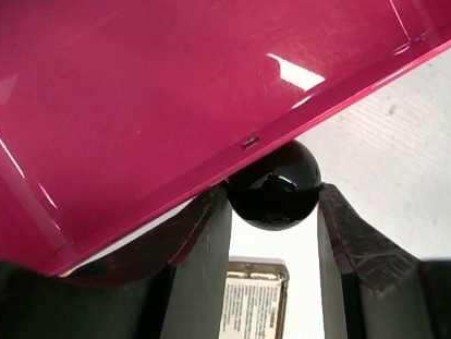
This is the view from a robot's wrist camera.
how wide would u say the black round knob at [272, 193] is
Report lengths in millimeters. Something like 30 millimeters.
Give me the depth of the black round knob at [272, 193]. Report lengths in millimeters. Approximately 138 millimeters.
